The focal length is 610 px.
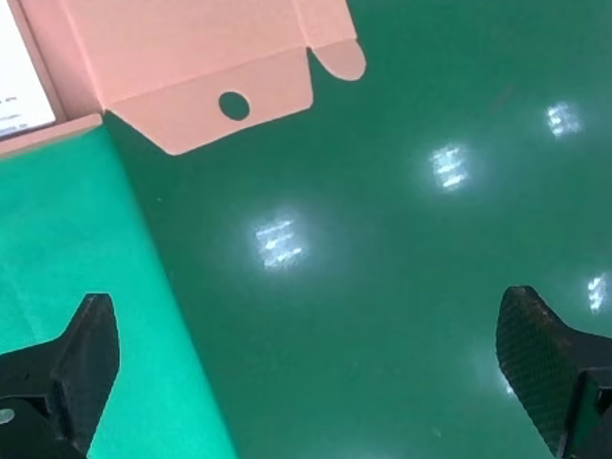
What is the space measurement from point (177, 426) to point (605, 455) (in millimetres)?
416

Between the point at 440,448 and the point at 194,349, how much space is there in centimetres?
33.2

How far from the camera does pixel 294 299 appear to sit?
551 mm

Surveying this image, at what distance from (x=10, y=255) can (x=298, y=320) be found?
0.256 metres

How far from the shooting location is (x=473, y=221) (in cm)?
73.6

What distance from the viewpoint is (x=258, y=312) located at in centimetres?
52.3

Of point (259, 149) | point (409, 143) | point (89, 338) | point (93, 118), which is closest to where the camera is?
point (89, 338)

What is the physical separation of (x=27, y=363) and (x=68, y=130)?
315 mm

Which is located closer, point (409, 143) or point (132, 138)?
point (132, 138)

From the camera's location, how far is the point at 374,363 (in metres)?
0.608

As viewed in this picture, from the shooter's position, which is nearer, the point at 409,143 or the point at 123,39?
the point at 123,39

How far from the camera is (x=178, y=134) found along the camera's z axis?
0.432 metres

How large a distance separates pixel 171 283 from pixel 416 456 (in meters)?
0.340

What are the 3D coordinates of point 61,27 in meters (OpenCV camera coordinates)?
(-0.161, -0.133, 0.399)

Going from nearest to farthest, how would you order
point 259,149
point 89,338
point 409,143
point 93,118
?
point 89,338 → point 93,118 → point 259,149 → point 409,143

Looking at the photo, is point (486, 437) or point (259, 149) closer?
point (259, 149)

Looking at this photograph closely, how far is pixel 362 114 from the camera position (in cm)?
62.7

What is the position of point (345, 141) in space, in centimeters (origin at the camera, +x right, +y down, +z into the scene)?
(3.8, -8.6, 61.1)

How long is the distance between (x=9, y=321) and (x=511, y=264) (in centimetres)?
59.9

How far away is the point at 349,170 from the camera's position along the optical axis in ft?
2.006

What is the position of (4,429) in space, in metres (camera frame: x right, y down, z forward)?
(-0.049, 0.032, 0.092)

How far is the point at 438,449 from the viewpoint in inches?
25.88

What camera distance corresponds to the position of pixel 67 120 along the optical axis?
431 millimetres
